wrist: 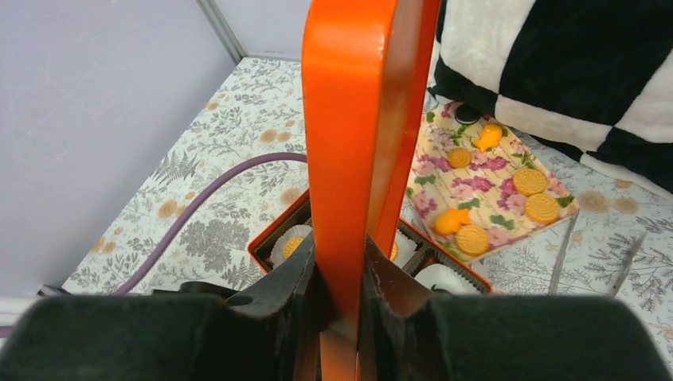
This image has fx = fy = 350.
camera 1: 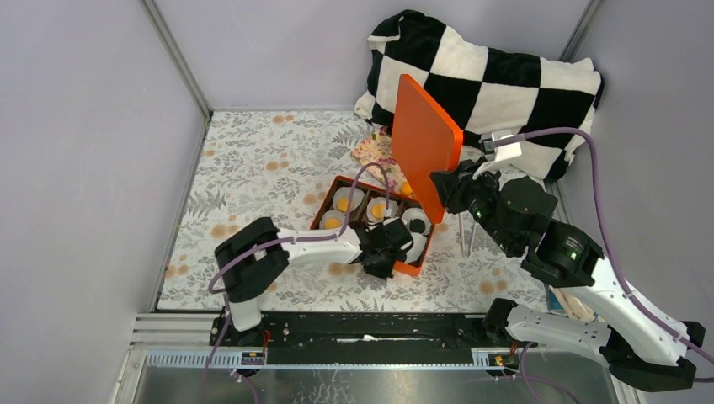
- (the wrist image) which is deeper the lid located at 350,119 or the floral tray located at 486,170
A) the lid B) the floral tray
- B
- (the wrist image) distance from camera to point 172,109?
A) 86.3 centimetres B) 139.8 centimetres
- A
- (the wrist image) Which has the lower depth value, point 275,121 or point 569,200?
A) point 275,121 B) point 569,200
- B
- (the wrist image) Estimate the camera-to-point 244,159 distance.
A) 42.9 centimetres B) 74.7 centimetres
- B
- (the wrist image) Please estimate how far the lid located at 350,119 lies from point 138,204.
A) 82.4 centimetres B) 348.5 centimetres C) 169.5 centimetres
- A
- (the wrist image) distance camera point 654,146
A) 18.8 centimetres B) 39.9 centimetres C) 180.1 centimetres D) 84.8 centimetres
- B
